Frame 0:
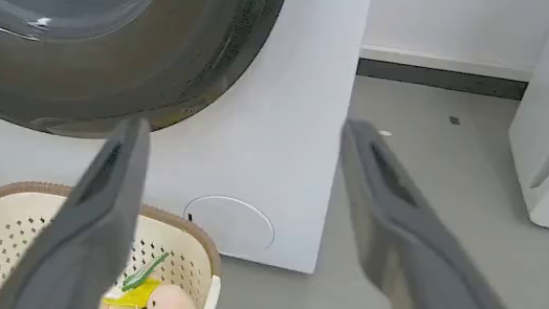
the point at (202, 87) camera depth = 45.3 cm
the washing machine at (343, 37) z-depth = 43.6 cm
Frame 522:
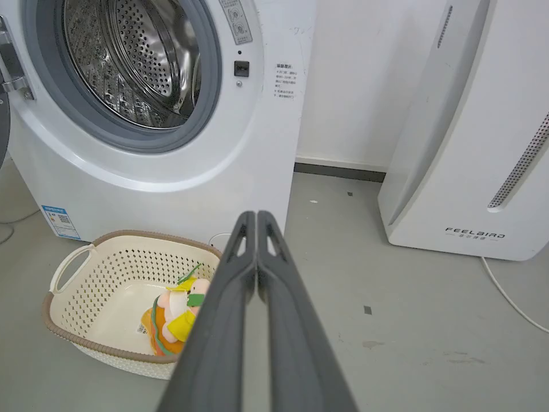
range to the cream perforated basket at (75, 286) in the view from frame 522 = 50.5 cm
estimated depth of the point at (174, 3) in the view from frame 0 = 42.8 cm
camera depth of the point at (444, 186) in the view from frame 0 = 85.2 cm
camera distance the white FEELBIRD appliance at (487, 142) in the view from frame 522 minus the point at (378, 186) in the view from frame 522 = -48.3 cm
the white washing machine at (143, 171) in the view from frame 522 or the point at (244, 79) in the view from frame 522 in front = The point at (244, 79) in the view from frame 522
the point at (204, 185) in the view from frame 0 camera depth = 59.2 cm
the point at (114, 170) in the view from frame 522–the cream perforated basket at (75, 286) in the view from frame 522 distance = 24.2 cm
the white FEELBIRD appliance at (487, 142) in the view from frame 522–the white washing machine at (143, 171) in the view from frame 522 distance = 69.6 cm
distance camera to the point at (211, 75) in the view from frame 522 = 42.3 cm
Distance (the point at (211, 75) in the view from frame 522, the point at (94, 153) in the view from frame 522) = 30.9 cm
